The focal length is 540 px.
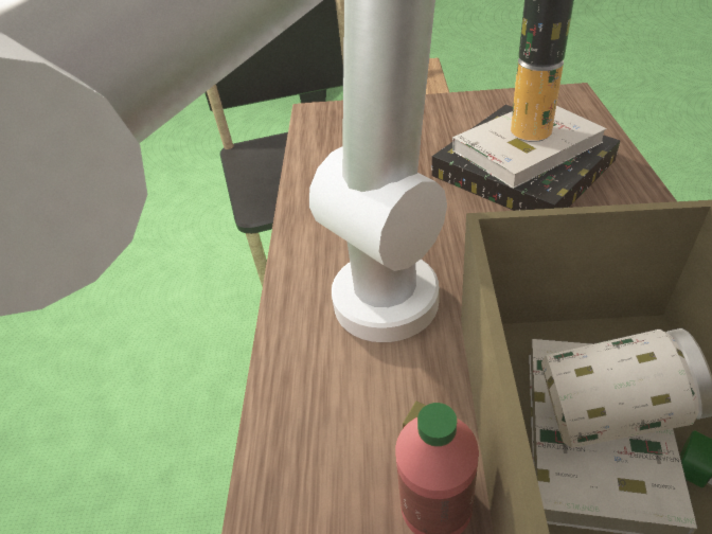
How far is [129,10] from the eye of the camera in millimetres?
250

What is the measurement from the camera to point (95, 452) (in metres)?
1.429

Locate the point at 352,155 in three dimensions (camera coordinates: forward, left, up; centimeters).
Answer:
(52.9, 0.3, 11.0)

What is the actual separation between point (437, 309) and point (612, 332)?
21.4 cm

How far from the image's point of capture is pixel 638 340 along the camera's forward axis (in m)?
0.453

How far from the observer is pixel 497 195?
2.692 feet

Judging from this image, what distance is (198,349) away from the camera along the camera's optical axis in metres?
1.647

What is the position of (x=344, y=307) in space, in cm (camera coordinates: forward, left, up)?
(65.4, 1.2, -5.0)

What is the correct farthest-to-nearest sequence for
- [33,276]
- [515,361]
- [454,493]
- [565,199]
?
[565,199]
[515,361]
[454,493]
[33,276]

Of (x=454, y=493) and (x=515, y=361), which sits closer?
(x=454, y=493)

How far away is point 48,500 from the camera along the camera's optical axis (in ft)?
4.426

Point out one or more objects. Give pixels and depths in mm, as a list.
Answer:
- bottle (437, 472): 406 mm
- can (535, 101): 781 mm
- charger (702, 461): 465 mm
- book (526, 156): 803 mm

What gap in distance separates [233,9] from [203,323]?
1525mm

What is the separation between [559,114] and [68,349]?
1549 millimetres

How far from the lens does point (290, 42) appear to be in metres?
1.450

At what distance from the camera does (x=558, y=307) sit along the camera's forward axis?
627 millimetres

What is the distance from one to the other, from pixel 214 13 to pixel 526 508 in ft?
1.097

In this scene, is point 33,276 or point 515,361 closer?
point 33,276
